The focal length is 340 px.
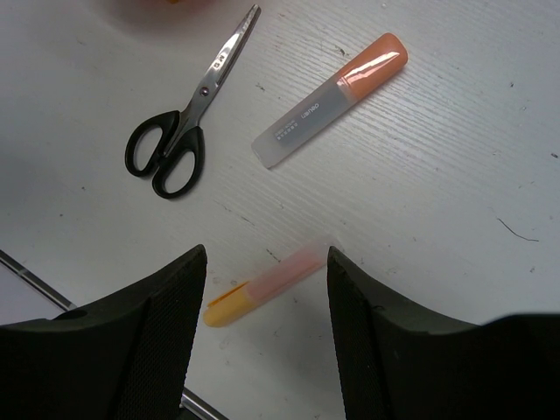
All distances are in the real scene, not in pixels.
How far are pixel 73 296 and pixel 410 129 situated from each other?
317mm

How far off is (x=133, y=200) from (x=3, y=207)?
0.141m

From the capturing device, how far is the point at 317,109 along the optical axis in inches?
9.14

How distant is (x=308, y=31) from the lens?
9.39 inches

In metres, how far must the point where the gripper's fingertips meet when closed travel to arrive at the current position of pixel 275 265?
0.115

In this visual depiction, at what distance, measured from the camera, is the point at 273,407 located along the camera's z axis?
27.6cm

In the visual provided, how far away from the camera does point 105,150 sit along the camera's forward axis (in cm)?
28.6

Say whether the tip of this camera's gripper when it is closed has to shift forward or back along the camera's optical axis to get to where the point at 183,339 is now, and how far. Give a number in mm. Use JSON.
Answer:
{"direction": "back", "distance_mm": 36}

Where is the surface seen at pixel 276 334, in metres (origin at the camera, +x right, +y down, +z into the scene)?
(-0.003, 0.094, 0.268)

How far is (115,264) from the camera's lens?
29.6 centimetres

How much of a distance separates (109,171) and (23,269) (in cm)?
13.7

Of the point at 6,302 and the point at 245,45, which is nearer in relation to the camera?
the point at 245,45

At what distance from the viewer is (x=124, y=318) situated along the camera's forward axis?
0.073m

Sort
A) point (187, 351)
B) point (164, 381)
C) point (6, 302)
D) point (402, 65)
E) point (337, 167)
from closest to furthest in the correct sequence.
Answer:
point (164, 381) → point (187, 351) → point (402, 65) → point (337, 167) → point (6, 302)

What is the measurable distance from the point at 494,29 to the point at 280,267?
0.691ft

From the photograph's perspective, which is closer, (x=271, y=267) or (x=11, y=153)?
(x=271, y=267)

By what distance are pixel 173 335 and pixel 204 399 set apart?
0.225 metres

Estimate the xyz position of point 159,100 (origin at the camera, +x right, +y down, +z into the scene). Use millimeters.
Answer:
(-95, -91, 269)

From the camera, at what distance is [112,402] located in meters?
0.071

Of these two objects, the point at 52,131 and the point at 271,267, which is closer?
the point at 271,267

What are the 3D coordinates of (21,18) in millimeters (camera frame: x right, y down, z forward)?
(-222, -168, 291)

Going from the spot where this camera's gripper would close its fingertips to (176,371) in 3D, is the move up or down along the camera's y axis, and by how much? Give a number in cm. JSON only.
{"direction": "down", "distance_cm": 3.2}

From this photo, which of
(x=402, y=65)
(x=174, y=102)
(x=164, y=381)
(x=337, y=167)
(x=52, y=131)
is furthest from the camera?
(x=52, y=131)

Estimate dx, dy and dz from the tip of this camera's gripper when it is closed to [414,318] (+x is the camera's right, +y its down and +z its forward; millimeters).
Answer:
(35, 6, -76)

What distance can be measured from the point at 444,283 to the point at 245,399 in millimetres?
183

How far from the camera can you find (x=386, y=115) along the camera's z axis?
0.233m

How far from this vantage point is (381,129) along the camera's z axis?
23.4cm
